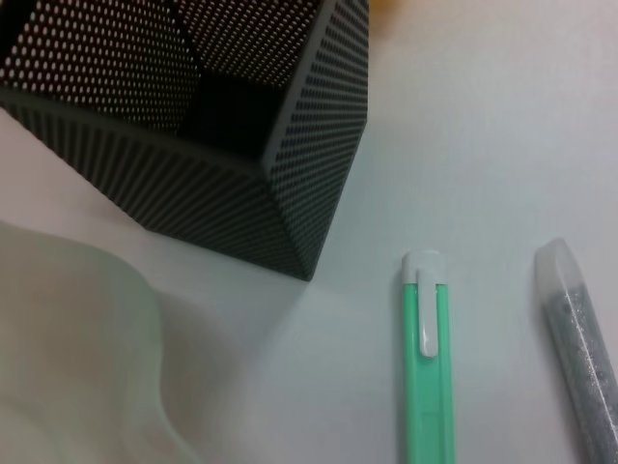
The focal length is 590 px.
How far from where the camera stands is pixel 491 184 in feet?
0.733

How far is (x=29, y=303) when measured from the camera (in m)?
0.198

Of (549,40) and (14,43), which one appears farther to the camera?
(549,40)

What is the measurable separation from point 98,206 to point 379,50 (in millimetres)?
131

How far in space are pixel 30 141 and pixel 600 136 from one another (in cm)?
22.7

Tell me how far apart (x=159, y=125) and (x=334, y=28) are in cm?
10.1

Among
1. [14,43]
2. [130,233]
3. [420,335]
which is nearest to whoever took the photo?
[14,43]

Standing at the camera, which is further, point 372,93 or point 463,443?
point 372,93

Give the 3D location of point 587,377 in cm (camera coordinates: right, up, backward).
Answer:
(9.2, -4.6, -19.1)

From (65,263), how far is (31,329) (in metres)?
0.043

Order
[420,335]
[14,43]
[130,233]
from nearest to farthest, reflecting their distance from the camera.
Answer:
[14,43], [420,335], [130,233]

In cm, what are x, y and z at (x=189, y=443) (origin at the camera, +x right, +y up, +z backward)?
(-3.9, -7.3, -20.7)

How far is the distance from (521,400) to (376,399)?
4.9 centimetres

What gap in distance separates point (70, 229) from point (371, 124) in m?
0.126

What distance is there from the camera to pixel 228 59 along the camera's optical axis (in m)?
0.229

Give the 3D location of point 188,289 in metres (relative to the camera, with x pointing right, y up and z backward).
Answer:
(-0.043, -0.021, -0.223)

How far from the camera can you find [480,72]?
0.778 feet

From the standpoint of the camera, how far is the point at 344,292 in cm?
21.7

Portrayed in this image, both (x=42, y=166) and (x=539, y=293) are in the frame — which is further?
(x=42, y=166)

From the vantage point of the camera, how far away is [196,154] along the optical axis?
0.123 meters

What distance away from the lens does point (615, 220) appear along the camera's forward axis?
21.5cm

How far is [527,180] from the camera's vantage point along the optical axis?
0.223 m

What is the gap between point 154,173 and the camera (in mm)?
148
